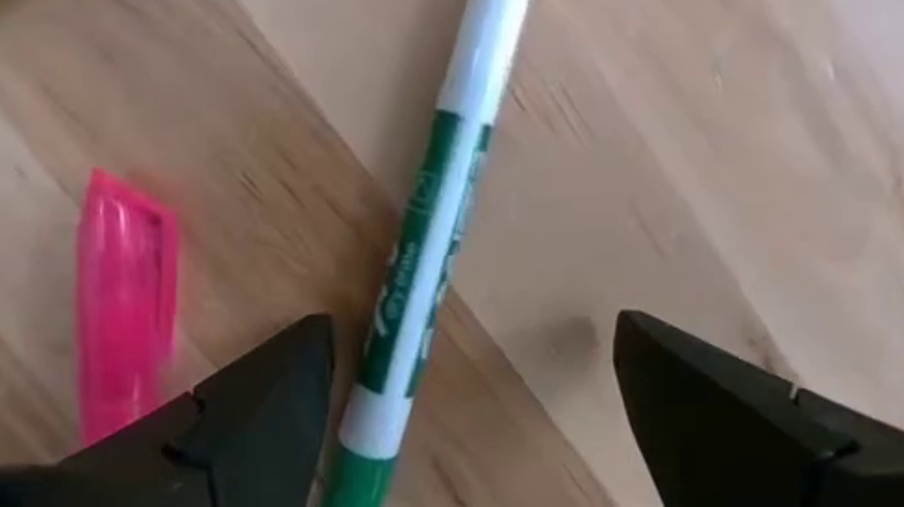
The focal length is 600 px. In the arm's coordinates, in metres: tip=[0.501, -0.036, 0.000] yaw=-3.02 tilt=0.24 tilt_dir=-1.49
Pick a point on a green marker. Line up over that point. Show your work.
Green marker: at (369, 430)
Spot straight below the gripper: (479, 330)
Gap right in the picture ~ -0.021 m
Gap up in the picture ~ -0.015 m
Picture right, in the arm's axes = (cos(yaw), sin(yaw)) = (cos(-3.02), sin(-3.02)) = (-0.993, -0.121)
Picture up, in the arm's axes = (-sin(yaw), cos(yaw)) = (0.121, -0.993)
Move = gap right * picture right + gap up * picture up = -0.021 * (-0.993, -0.121) + (-0.015) * (0.121, -0.993) = (0.019, 0.017) m
New position = tip + move = (0.501, -0.036) + (0.019, 0.017) = (0.520, -0.019) m
Length of the move = sqrt(0.019**2 + 0.017**2) = 0.025 m
Lined up to begin with (within 0.02 m)? 0.025 >= 0.02, so no
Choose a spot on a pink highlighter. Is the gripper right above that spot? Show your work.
Pink highlighter: at (126, 235)
Spot straight below the gripper: (479, 330)
Gap right in the picture ~ -0.060 m
Gap up in the picture ~ 0.019 m
Picture right, in the arm's axes = (cos(yaw), sin(yaw)) = (cos(-3.02), sin(-3.02)) = (-0.993, -0.121)
Picture up, in the arm's axes = (-sin(yaw), cos(yaw)) = (0.121, -0.993)
Move = gap right * picture right + gap up * picture up = -0.060 * (-0.993, -0.121) + 0.019 * (0.121, -0.993) = (0.062, -0.012) m
New position = tip + move = (0.501, -0.036) + (0.062, -0.012) = (0.563, -0.048) m
Length of the move = sqrt(0.062**2 + (-0.012)**2) = 0.063 m
Lined up (within 0.02 m)? 0.063 >= 0.02, so no
